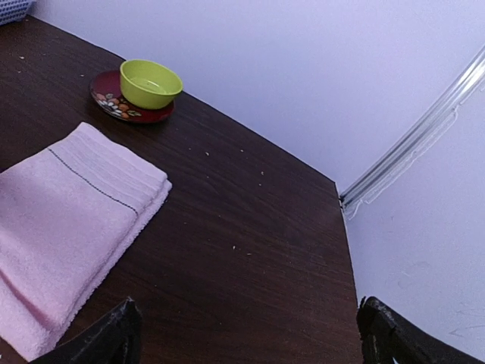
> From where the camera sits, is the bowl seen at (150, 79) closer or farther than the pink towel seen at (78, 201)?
farther
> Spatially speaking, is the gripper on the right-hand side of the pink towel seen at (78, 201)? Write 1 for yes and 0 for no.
1
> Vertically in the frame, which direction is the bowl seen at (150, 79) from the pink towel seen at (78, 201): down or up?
up
